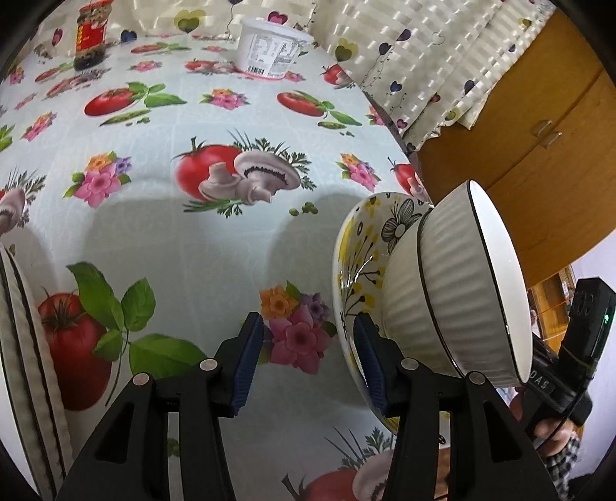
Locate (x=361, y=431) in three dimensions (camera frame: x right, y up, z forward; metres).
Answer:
(0.035, -0.109, 0.118)

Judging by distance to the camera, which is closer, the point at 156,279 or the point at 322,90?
the point at 156,279

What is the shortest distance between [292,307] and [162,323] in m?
0.076

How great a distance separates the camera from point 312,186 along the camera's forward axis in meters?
0.197

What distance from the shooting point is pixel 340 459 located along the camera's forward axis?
105 mm

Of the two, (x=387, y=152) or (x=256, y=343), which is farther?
(x=387, y=152)

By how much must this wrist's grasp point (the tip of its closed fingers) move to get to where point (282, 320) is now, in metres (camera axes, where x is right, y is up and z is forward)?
(-0.014, -0.001, 0.004)

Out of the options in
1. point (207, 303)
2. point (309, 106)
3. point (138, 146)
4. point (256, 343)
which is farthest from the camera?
point (309, 106)

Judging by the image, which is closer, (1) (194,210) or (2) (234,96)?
(1) (194,210)

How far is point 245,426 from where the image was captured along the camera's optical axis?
98mm

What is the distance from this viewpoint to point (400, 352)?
8.2 centimetres

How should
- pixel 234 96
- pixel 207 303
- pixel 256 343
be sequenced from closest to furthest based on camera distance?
pixel 256 343
pixel 207 303
pixel 234 96

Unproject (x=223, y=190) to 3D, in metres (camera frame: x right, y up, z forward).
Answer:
(-0.059, 0.049, 0.158)

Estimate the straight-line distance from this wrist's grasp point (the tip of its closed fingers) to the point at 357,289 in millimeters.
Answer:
39

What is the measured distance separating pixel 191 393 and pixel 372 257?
0.128 metres

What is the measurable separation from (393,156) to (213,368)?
0.328 meters

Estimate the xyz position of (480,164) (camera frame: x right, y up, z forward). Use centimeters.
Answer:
(64.1, 34.8, 64.9)

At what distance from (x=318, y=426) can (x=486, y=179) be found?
924 mm

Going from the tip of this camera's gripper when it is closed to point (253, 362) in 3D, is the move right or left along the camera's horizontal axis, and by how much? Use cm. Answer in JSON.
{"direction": "left", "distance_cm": 2.2}

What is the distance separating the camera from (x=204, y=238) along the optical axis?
137mm

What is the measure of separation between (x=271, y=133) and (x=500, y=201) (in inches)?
32.85

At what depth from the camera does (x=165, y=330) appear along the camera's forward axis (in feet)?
0.341

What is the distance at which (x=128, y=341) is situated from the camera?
91mm

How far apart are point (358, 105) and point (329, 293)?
0.326 meters

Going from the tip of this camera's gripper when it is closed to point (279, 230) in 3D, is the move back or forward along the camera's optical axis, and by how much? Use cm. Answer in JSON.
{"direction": "forward", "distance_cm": 3.2}

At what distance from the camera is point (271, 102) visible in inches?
9.62

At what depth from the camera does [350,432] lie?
0.380 ft
